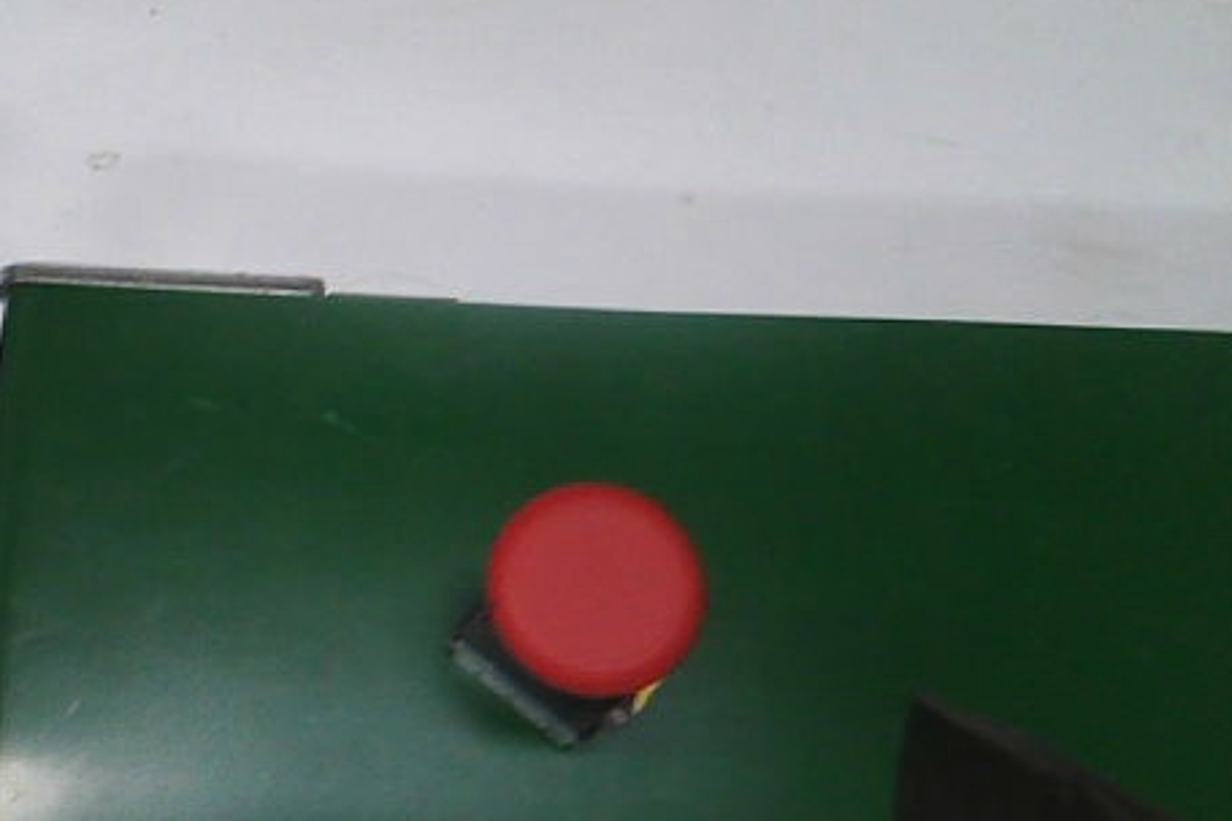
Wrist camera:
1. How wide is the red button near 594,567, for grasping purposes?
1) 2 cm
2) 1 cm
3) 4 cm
3
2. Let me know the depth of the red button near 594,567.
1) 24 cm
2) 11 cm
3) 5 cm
1
